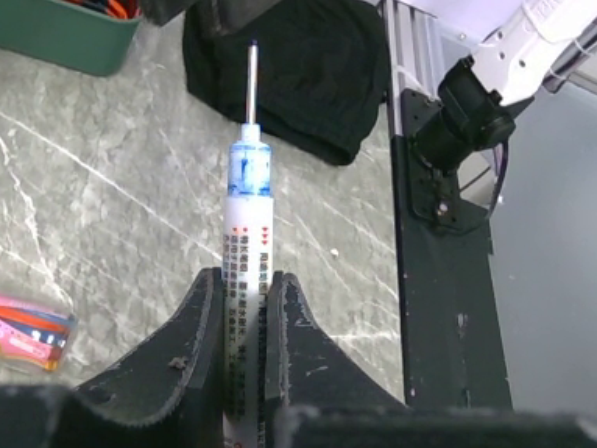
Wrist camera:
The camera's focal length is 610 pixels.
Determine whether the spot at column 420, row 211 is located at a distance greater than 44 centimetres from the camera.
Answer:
yes
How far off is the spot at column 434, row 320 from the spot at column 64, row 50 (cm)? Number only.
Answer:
43.9
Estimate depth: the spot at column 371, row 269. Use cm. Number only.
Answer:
61.9
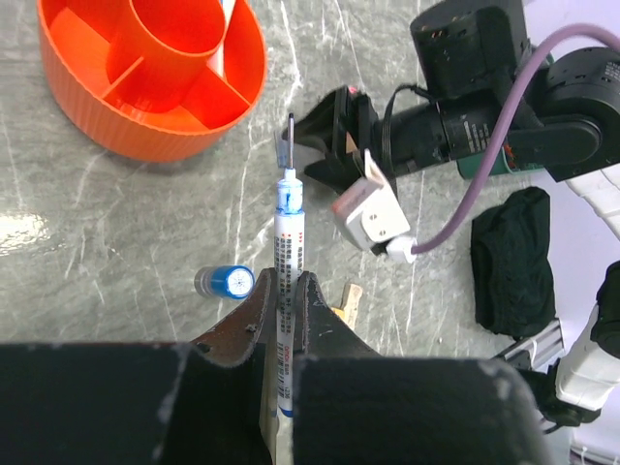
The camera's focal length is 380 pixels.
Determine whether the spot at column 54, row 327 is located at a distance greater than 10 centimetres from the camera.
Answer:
yes
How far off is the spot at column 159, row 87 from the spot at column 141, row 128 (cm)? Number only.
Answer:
4.6
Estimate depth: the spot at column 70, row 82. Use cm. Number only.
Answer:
23.1
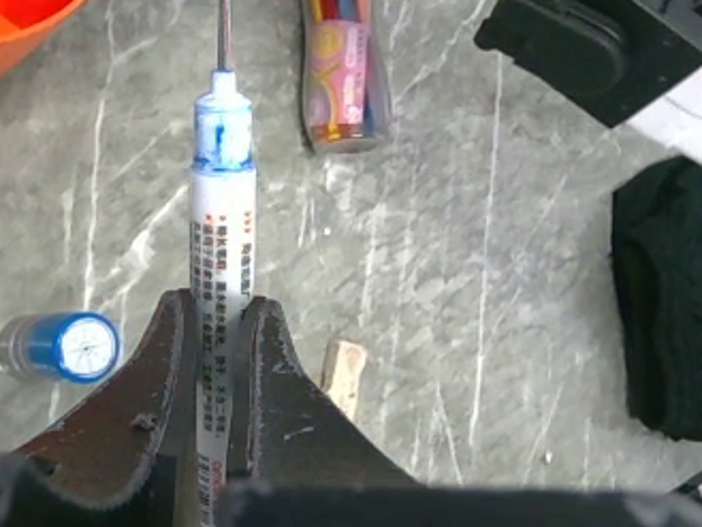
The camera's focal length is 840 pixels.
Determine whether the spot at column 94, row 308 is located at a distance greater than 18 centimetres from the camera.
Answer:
yes
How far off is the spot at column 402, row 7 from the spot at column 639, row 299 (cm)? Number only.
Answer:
29.8
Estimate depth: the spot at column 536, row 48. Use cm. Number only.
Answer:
32.9
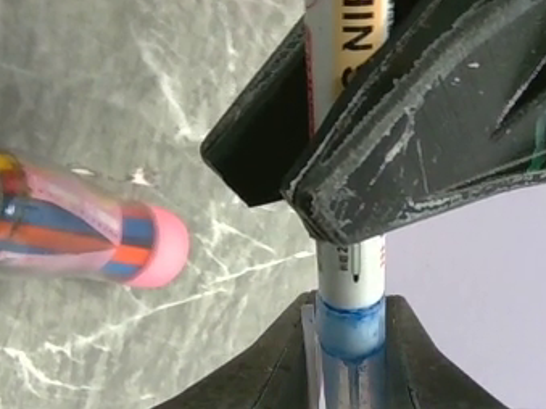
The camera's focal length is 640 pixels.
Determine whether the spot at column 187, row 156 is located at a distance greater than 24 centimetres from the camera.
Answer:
yes
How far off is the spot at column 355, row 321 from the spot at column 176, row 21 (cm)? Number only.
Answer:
26.8
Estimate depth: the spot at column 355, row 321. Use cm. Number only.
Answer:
10.8
